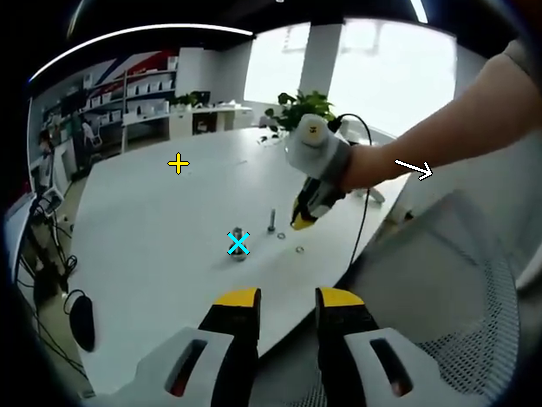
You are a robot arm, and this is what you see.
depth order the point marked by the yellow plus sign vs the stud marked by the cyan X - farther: The point marked by the yellow plus sign.
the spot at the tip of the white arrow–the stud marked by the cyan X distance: 2495 mm.
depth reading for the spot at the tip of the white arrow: 1655 mm.
